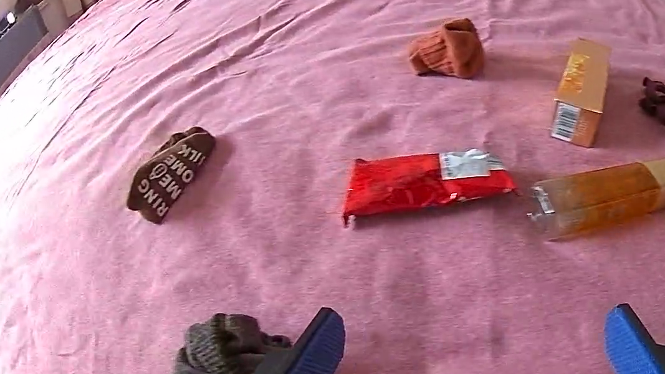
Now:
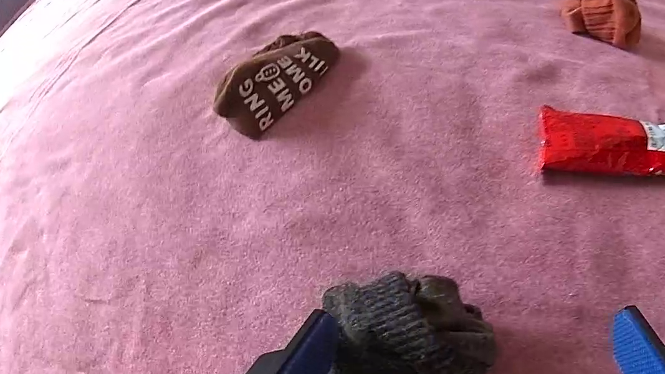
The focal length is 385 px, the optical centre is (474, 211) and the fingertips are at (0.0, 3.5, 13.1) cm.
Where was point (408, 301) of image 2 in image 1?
[213, 332]
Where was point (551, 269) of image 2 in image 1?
[350, 302]
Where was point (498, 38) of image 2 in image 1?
[344, 98]
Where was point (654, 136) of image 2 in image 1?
[449, 166]
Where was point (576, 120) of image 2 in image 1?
[373, 168]
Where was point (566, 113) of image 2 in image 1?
[372, 162]
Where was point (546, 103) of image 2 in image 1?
[361, 156]
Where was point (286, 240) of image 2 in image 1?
[174, 298]
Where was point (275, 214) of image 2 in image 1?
[168, 280]
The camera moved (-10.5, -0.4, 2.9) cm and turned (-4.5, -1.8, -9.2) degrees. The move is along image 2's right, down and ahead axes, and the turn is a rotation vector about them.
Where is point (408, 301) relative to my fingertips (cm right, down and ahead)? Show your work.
Same point in image 1: (213, 332)
Lens distortion: too large to triangulate
Depth by eye ≈ 12.4 cm
Right of the camera = (x − centre x) × depth / focal length = (408 − 474) × 12.4 / 385 = -2.1 cm
Down from the camera = (y − centre y) × depth / focal length = (301 − 211) × 12.4 / 385 = 2.9 cm
Offset = (right, down, depth) − fingertips = (-2.1, 2.9, 12.4) − (0.0, 3.5, 13.1) = (-2.1, -0.6, -0.7) cm
Between the fingers? maybe
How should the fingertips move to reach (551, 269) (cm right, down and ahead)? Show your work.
Same point in image 1: (350, 302)
Lens distortion: small
Without the rotation = (350, 302) rotated by (4.5, 1.8, 9.2) degrees = (354, 251)
Disparity in x = 354 − 551 = -197 px
Pixels from centre = 354 − 474 = -120 px
Depth = (focal length × move right − pixels from centre × move ahead) / disparity = (385 × (-10.5) − (-120) × 2.9) / (-197) = (-4042.5 − (-348)) / (-197) = -3694.5 / (-197) = 18.8 cm
Right of the camera = (x − centre x) × depth / focal length = (551 − 474) × 18.8 / 385 = 3.8 cm
Down from the camera = (y − centre y) × depth / focal length = (269 − 211) × 18.8 / 385 = 2.8 cm
Offset = (right, down, depth) − fingertips = (3.8, 2.8, 18.8) − (0.0, 3.5, 13.1) = (3.8, -0.7, 5.7) cm
Between the fingers? no
